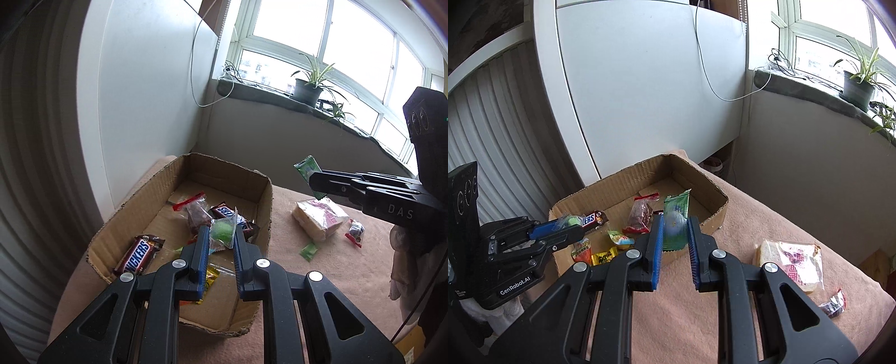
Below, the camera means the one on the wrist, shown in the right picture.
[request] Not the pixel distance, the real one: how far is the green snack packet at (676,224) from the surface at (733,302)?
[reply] about 7.6 centimetres
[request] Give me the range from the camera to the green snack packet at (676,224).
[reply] about 11.9 centimetres
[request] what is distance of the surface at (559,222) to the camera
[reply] about 15.2 centimetres
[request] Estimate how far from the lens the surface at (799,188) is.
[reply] about 60.0 centimetres
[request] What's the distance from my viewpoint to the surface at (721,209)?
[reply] about 22.6 centimetres
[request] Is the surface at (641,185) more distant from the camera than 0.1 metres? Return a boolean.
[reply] true
